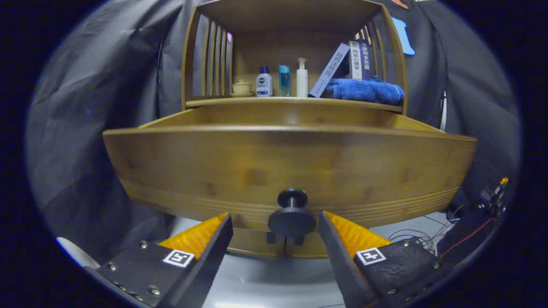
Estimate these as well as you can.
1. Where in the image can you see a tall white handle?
not in view
2. Can the camera see the blue towel right now? (Y/N)
Y
3. Point to a small pot, then give the depth in cm.
[241, 87], 58 centimetres
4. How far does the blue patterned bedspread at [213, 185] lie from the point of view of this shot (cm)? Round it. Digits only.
not found
5. What is the depth value of the spot at pixel [364, 63] (cm)? Round it. Digits only.
42
6. Between the spot at pixel [378, 254] and the spot at pixel [343, 193], what's closest to the camera?
spot at pixel [378, 254]
